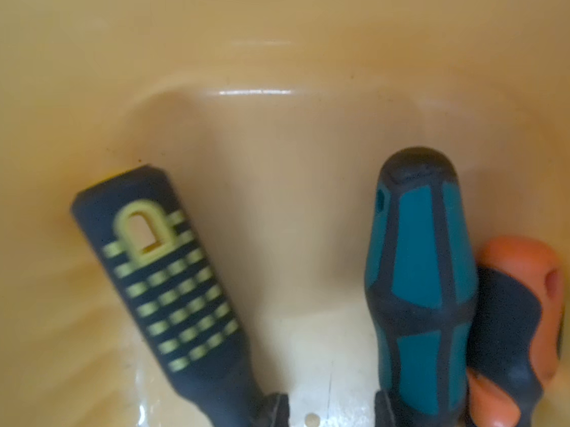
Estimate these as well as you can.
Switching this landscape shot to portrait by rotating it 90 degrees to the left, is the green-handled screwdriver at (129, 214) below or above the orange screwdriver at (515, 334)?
Below
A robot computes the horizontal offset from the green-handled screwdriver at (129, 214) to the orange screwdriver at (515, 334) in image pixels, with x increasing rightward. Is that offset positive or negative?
Positive
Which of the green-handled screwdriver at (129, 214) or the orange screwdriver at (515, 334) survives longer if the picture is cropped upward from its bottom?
The green-handled screwdriver
